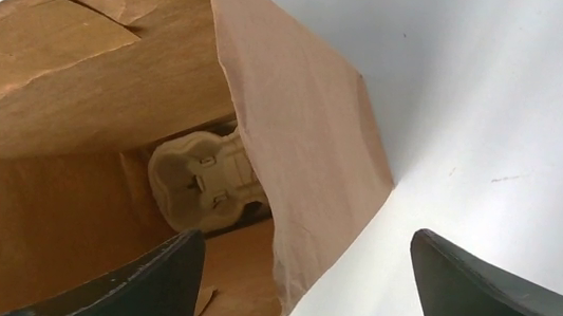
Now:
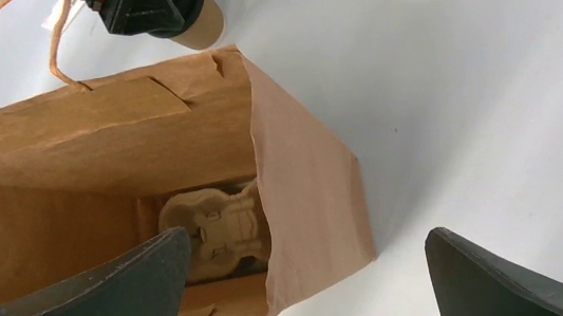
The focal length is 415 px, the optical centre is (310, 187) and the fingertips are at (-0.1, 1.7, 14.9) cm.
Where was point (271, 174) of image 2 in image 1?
[259, 117]
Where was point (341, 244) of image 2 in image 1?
[359, 185]
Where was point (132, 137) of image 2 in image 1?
[83, 85]
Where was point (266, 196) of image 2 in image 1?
[256, 150]
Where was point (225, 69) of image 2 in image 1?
out of view
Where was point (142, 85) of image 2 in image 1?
[58, 10]
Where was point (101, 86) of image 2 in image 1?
[1, 18]
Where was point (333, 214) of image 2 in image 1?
[344, 149]
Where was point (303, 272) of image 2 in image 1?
[320, 235]
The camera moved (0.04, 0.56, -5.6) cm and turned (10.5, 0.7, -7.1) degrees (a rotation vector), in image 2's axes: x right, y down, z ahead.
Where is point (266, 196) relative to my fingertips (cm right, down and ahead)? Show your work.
Match in image 1: (256, 150)
Lens distortion: small
Corrected for the turn = (256, 150) rotated by (-10.5, -0.7, 7.1) degrees = (251, 219)
Parallax in y = 219 - 196 = 23 px
Pixels from centre = 219 - 187 = 32 px
Depth = (focal length * move down - pixels from centre * move ahead) / parallax = (415 * 0.56 - 32 * (-5.6)) / 23 = (232.4 - (-179.2)) / 23 = 411.6 / 23 = 17.9 cm
Right of the camera = (x - centre x) * depth / focal length = (266 - 310) * 17.9 / 415 = -1.9 cm
Down from the camera = (y - centre y) * depth / focal length = (196 - 187) * 17.9 / 415 = 0.4 cm
From the fingertips = (right, down, depth) - fingertips = (-1.9, 0.4, 17.9) - (-0.1, 1.7, 14.9) = (-1.8, -1.3, 3.0) cm
If I closed now, would that point be between the fingertips? no
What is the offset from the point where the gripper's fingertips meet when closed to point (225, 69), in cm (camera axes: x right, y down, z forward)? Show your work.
Match in image 1: out of view, so can't triangulate
Estimated depth ≈ 20.9 cm
Right of the camera = (x - centre x) * depth / focal length = (225 - 310) * 20.9 / 415 = -4.3 cm
Down from the camera = (y - centre y) * depth / focal length = (69 - 187) * 20.9 / 415 = -5.9 cm
From the fingertips = (right, down, depth) - fingertips = (-4.3, -5.9, 20.9) - (-0.1, 1.7, 14.9) = (-4.2, -7.6, 6.0) cm
If I closed now, would that point be between the fingertips? no
